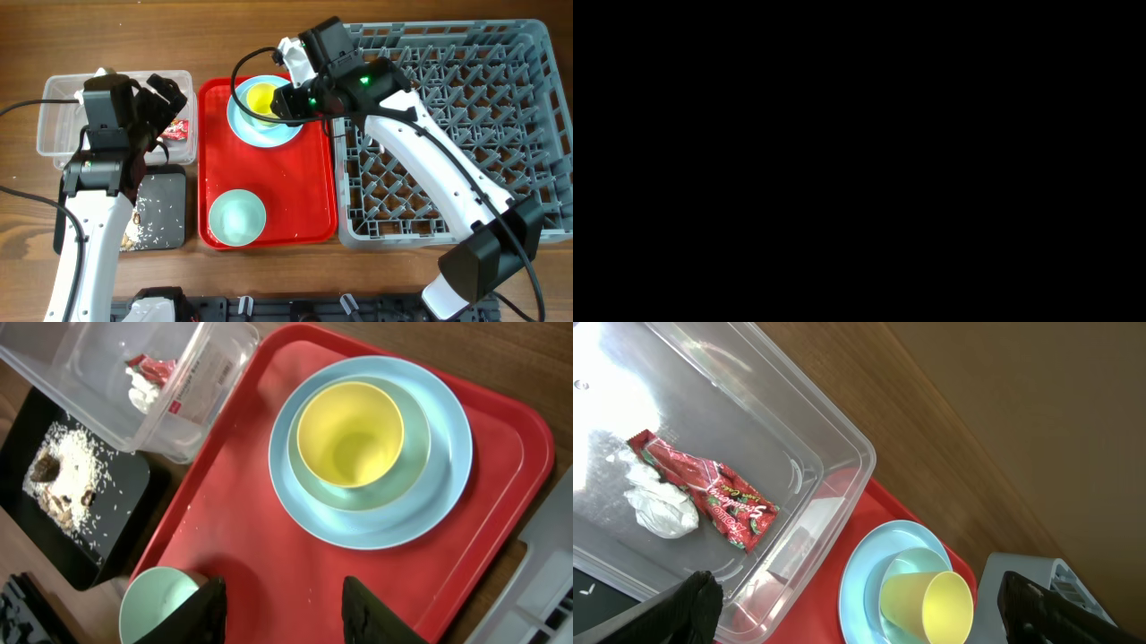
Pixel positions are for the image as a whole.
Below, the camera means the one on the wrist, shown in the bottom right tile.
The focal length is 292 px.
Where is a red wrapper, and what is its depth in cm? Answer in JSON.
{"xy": [706, 487], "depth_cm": 26.1}
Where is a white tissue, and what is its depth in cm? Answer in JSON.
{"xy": [658, 505], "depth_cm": 22.4}
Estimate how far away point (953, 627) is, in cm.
30.3
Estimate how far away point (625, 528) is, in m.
0.24
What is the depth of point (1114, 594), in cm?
67.5
